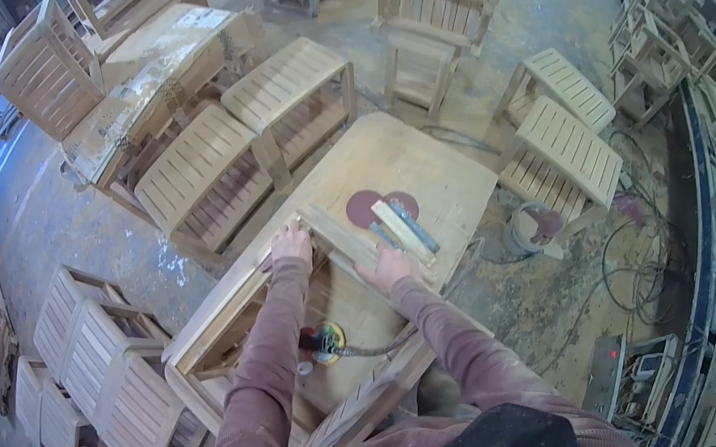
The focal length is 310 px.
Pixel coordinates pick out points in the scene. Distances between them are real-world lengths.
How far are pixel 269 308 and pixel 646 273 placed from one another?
6.424 ft

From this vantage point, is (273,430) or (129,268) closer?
(273,430)

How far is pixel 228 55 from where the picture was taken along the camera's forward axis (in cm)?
107.6

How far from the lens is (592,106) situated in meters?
1.054

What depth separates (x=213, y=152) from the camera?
1027 millimetres

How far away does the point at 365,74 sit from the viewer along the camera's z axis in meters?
1.681

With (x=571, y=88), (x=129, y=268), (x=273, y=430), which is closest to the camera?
(x=273, y=430)

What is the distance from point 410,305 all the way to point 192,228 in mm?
1172

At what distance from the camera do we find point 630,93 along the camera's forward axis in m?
1.454

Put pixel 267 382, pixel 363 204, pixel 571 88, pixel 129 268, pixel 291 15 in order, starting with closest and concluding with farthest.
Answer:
pixel 267 382
pixel 363 204
pixel 571 88
pixel 129 268
pixel 291 15

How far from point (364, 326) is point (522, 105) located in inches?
55.21

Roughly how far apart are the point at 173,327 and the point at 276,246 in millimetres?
1187

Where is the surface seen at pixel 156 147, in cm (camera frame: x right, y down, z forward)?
(-125.7, -44.9, 158.7)

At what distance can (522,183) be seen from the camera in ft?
4.313

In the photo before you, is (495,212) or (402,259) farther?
(495,212)

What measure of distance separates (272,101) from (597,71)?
2.510 metres

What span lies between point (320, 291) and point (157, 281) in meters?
1.045

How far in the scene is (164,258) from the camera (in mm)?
1371

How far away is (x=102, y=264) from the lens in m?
1.350

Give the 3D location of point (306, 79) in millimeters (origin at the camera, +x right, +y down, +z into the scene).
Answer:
(-209, -568, 1121)

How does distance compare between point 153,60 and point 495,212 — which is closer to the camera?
point 153,60

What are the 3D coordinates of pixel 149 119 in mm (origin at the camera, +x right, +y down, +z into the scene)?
(-756, -360, 884)

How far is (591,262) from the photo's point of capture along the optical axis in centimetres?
126.0
